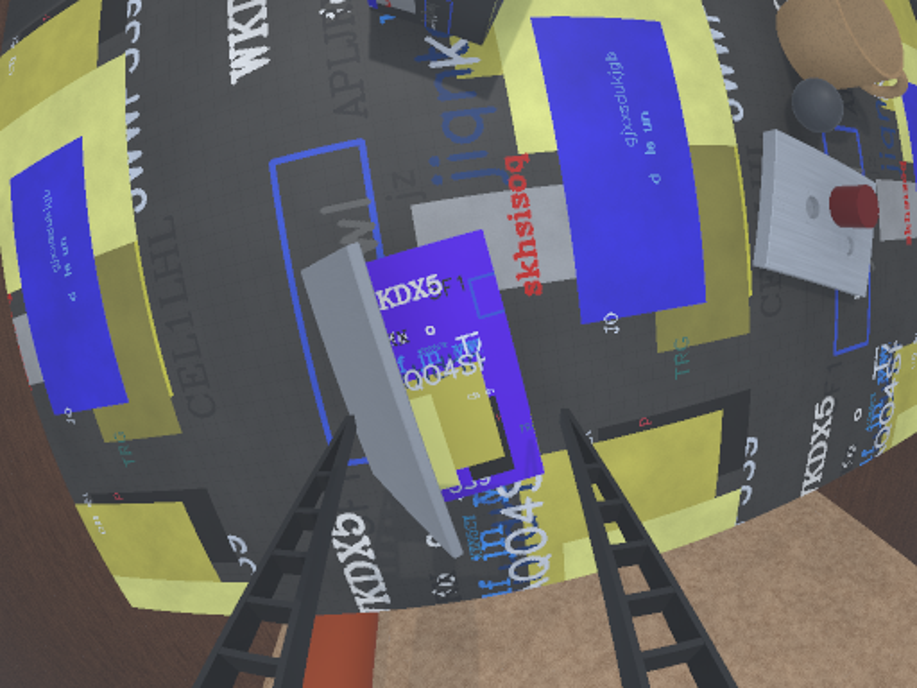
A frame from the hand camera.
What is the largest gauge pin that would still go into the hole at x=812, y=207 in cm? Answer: 1.6
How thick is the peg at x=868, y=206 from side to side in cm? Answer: 3.1
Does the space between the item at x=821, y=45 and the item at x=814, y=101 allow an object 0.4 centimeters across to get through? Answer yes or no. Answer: Yes
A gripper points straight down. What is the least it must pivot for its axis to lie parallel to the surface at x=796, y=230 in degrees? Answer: 90
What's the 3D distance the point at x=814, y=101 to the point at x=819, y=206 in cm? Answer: 7.4
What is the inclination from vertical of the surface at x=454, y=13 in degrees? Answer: 0
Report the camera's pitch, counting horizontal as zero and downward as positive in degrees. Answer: 77
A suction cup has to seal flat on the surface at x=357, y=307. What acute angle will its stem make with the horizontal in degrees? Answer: 26
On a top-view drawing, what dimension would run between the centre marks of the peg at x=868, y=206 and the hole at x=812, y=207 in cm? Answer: 3.6
